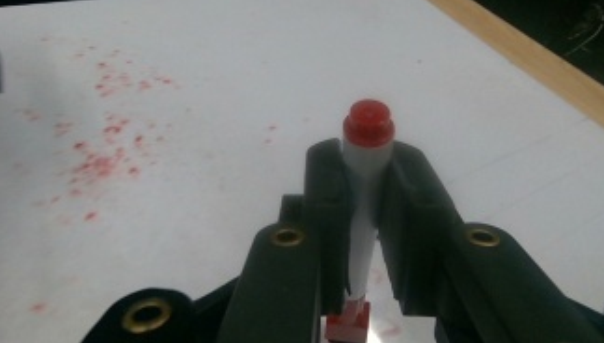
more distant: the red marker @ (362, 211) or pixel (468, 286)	the red marker @ (362, 211)
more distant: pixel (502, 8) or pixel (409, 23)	pixel (502, 8)
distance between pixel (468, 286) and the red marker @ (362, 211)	4 centimeters
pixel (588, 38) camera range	147 centimeters
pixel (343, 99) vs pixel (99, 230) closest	pixel (99, 230)
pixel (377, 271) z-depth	19 centimeters
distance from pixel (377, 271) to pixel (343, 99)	13 centimeters
